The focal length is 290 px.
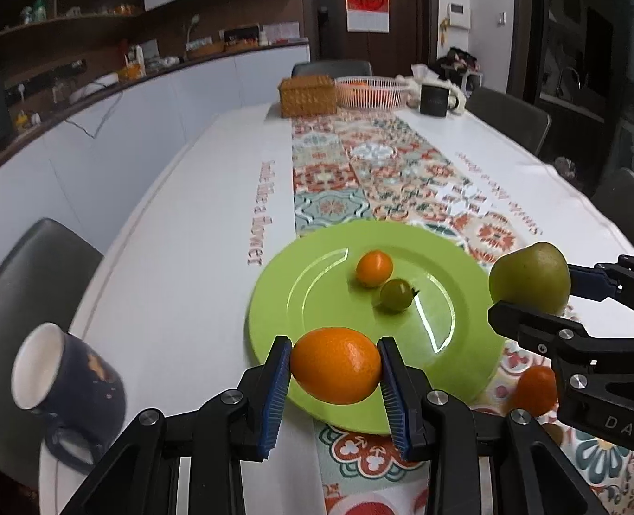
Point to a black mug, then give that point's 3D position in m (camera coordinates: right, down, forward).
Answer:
[435, 99], at (0.334, -0.464, 0.686)

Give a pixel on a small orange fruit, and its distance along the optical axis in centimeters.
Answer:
[373,269], 24.4 centimeters

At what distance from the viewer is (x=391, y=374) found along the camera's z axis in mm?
86

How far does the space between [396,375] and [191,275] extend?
0.900ft

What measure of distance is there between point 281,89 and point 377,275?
0.657 m

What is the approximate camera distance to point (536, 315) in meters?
0.098

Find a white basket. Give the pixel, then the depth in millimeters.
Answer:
(371, 92), 713 millimeters

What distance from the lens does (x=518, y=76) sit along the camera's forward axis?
1.189 meters

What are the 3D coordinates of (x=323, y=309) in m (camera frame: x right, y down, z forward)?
(0.005, 0.046, 0.245)

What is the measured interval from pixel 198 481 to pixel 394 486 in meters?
0.160

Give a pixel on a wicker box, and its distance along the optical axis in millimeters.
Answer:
[308,95], 691 millimeters

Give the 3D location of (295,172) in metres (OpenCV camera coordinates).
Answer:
(-0.037, -0.143, 0.463)

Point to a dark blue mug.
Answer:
(66, 391)

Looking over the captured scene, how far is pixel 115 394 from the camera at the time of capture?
17.3 centimetres

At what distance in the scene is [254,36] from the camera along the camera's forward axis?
1456 mm

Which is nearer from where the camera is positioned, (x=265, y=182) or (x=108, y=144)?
(x=265, y=182)

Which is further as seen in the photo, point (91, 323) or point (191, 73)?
point (191, 73)

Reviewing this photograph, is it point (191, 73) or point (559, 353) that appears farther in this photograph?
point (191, 73)

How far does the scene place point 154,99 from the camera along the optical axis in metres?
1.211

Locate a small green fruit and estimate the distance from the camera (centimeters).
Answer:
(396, 295), 22.7 centimeters

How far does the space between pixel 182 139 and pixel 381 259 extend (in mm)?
1831

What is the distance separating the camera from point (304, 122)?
69.4 centimetres

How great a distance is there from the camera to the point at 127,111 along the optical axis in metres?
0.982
